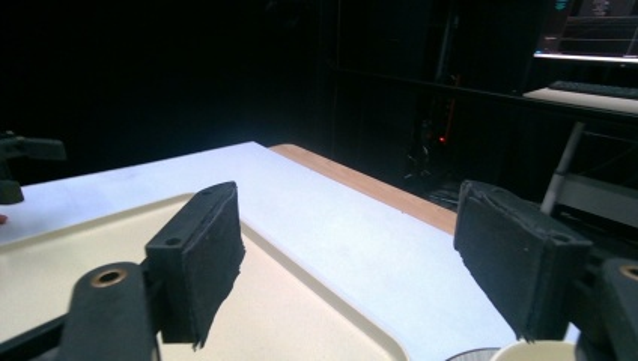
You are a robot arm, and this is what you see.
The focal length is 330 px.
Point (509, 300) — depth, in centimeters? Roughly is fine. Approximately 8cm
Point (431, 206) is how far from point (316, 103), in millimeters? Approximately 1122mm
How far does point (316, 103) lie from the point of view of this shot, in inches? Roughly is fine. Approximately 62in
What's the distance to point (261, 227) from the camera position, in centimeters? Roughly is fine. Approximately 43cm
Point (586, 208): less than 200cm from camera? Yes
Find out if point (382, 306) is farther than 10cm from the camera Yes
